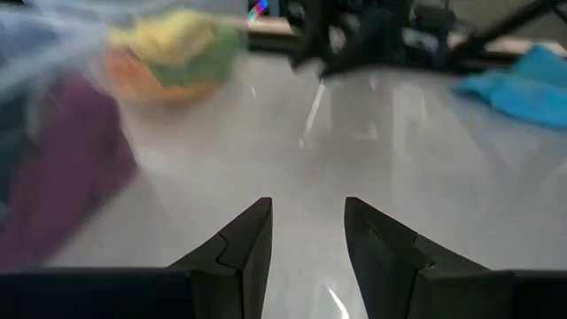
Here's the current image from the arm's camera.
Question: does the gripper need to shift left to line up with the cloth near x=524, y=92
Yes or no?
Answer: No

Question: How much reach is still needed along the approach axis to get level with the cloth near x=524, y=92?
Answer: 28.8 cm

